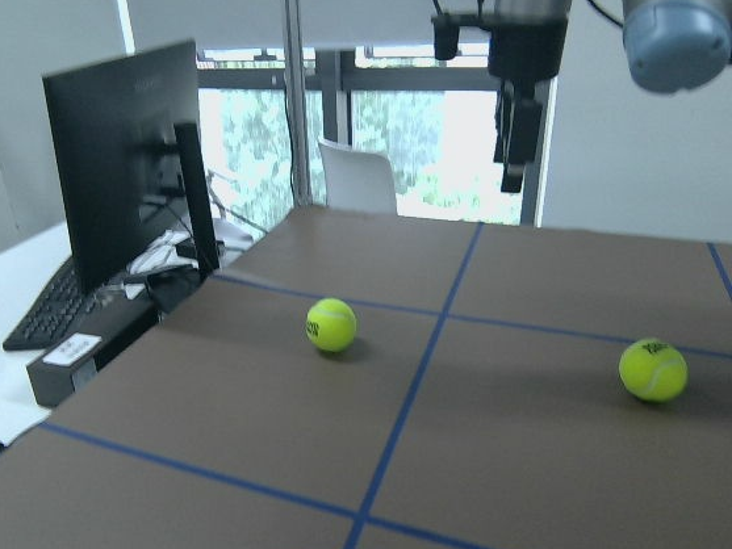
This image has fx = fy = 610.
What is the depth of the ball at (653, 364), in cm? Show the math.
Actual span ~ 8.4 cm
Edge pixels: (653, 338), (653, 402)
Span in pixels = 402 - 338 = 64 px
Depth = focal length * actual span / span in pixels = 610 * 8.4 / 64 = 80.1 cm
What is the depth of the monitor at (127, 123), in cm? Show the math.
Actual span ~ 30.1 cm
Edge pixels: (117, 57), (147, 244)
Span in pixels = sqrt((147 - 117)**2 + (244 - 57)**2) = 189 px
Depth = focal length * actual span / span in pixels = 610 * 30.1 / 189 = 97.1 cm
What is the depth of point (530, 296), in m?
1.114
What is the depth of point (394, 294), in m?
1.142
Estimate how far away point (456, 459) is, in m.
0.700
